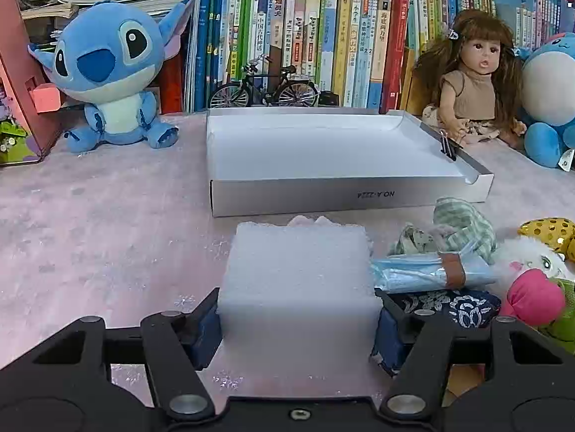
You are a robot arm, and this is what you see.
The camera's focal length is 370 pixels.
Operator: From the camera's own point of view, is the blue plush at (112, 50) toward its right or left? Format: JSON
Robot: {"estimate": "left"}
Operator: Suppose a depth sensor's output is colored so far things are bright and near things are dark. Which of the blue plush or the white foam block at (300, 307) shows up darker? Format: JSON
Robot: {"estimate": "the white foam block"}
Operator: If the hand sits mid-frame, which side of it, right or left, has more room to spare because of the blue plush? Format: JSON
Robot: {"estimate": "right"}
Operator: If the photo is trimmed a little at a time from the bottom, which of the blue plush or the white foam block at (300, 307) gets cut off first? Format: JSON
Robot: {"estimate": "the white foam block"}
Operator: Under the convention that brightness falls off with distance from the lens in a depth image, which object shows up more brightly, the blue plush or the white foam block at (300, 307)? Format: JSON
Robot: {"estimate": "the white foam block"}
